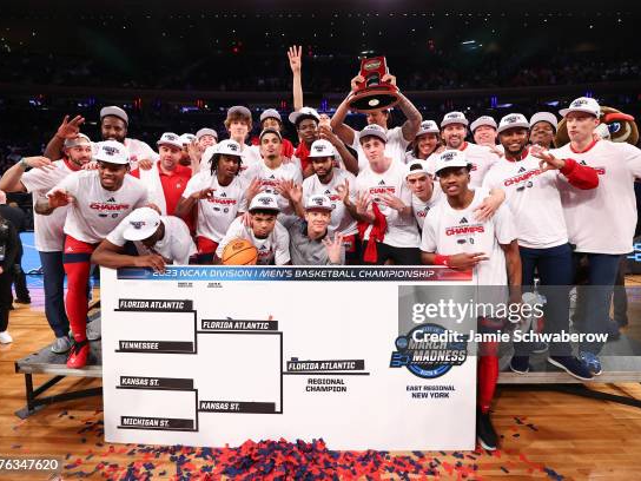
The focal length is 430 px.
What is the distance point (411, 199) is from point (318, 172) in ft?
2.74

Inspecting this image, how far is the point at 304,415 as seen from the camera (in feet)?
9.30

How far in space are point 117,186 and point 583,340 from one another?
3793 millimetres

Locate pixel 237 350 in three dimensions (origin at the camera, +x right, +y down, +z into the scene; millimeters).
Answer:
(-544, 723, 2838)

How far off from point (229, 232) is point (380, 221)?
1.24 metres

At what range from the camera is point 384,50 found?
69.9ft

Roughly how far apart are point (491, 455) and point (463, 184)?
6.01ft

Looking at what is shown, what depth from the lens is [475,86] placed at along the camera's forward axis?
18908 millimetres

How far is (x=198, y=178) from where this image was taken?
12.5ft

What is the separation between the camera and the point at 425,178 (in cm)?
335

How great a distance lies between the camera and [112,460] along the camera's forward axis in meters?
2.85

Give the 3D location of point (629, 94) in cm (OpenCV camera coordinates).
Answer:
(1261, -593, 1714)

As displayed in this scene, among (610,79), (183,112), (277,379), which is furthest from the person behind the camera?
(183,112)

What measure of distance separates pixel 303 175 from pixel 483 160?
1.76 metres

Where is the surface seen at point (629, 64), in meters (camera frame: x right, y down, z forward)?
(13.20, -7.52, 17.95)

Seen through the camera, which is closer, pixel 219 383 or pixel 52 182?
pixel 219 383

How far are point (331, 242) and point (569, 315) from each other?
2015 mm

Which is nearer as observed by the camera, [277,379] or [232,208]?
[277,379]

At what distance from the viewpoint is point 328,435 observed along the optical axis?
2.83 m

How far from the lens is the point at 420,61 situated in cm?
2171

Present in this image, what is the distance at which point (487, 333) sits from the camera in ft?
9.26

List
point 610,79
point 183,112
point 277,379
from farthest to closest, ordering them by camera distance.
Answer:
point 183,112 > point 610,79 > point 277,379

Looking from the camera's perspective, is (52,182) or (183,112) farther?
(183,112)
